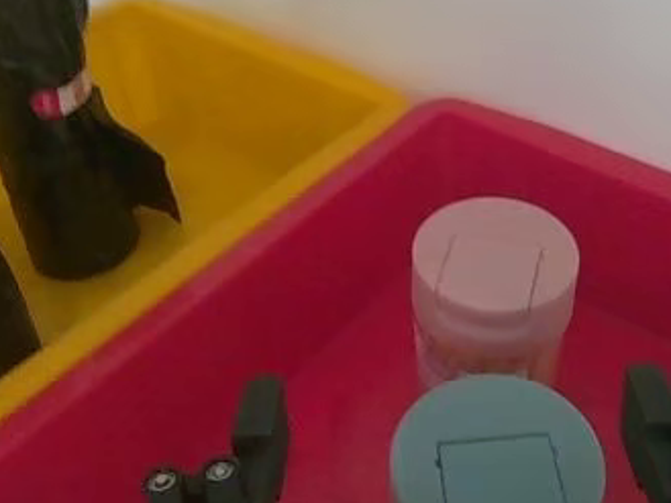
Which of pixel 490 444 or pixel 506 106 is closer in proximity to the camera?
pixel 490 444

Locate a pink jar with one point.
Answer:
[494,284]

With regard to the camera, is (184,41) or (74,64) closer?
(74,64)

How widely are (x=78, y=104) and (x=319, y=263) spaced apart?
107 millimetres

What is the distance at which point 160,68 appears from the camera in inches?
16.05

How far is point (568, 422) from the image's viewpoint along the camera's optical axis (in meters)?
0.184

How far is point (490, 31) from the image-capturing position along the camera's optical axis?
30.3 centimetres

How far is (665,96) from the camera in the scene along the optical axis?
0.267m

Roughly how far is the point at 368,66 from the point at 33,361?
19.5cm

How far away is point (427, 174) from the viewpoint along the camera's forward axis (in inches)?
12.53

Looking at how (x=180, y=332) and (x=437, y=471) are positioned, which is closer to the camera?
(x=437, y=471)

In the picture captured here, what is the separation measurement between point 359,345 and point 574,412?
0.132 m

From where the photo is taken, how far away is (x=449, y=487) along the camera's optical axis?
0.577 ft

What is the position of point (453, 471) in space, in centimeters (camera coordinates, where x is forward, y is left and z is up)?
(17.8, -2.7, -4.9)

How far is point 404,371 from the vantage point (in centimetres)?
29.9

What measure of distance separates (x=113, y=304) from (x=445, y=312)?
3.84 inches

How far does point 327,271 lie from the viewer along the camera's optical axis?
29.1 cm

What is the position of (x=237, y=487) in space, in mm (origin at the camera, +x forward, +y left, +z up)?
(148, 17, -42)
